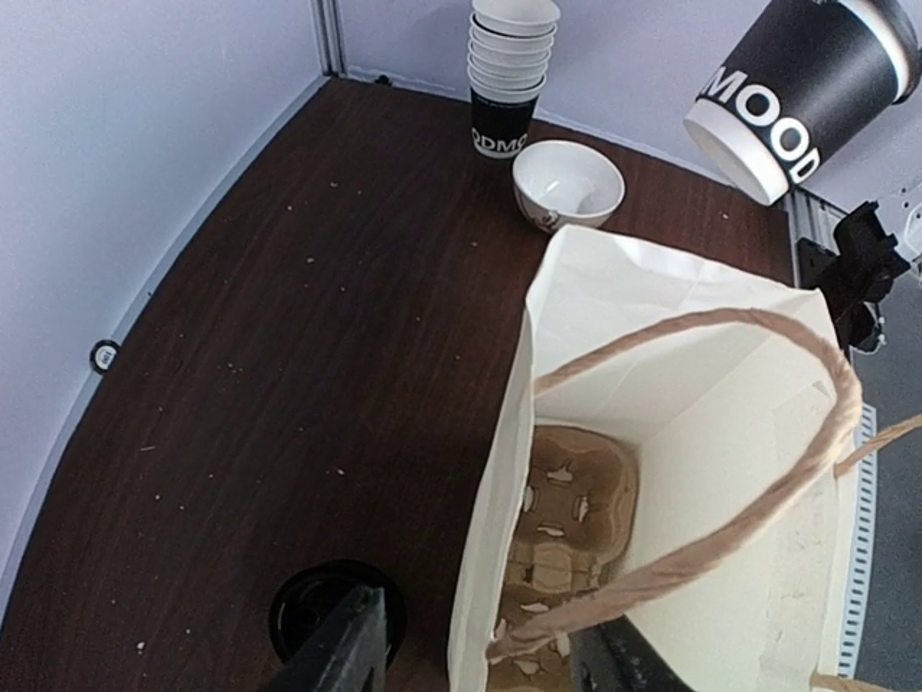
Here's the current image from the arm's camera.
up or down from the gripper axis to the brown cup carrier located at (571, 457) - Down
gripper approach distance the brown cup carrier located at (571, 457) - 244 millimetres
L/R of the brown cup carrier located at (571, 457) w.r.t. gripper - Right
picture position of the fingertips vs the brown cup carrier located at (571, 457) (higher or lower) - Lower
